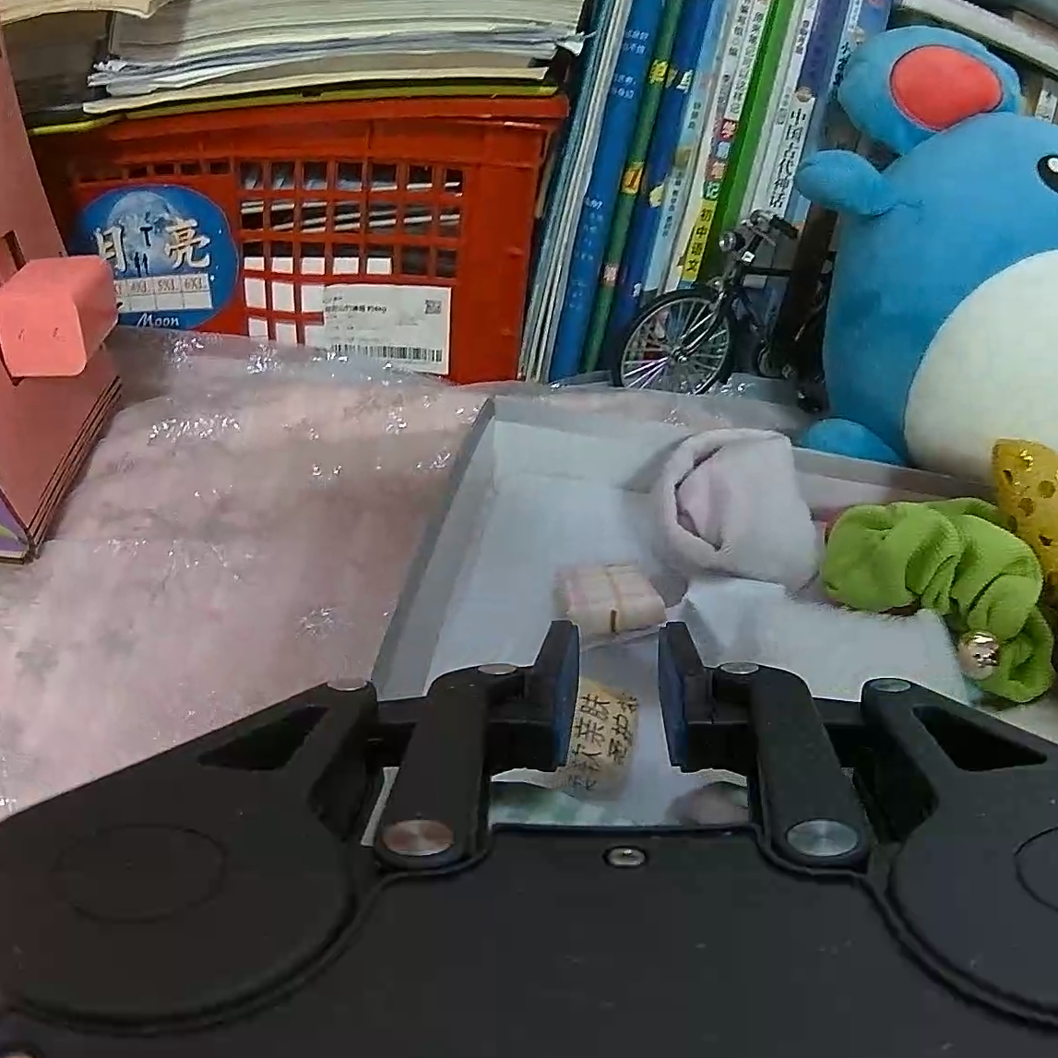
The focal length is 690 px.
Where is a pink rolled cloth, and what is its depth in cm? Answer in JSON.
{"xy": [736, 505], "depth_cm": 21.1}
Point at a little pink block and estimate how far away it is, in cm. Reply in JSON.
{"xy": [612, 597], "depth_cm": 20.2}
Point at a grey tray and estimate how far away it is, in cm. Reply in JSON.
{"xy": [436, 555], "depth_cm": 18.9}
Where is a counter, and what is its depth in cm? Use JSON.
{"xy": [169, 537], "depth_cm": 20.3}
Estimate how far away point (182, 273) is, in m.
0.266
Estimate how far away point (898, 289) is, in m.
0.252
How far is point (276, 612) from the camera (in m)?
0.189
